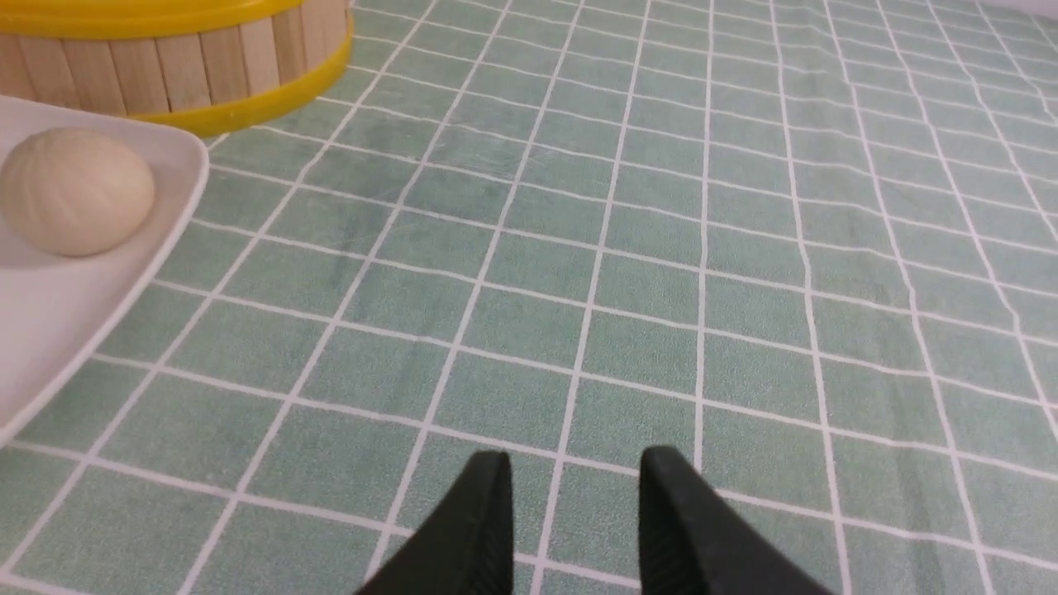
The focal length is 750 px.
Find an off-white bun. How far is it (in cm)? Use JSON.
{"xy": [75, 176], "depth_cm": 27.2}
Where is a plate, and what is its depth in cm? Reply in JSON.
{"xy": [68, 296], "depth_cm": 27.8}
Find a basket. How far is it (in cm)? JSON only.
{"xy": [203, 67], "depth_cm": 35.0}
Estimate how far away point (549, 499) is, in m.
0.250
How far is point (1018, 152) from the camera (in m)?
0.473
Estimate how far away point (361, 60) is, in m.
0.450
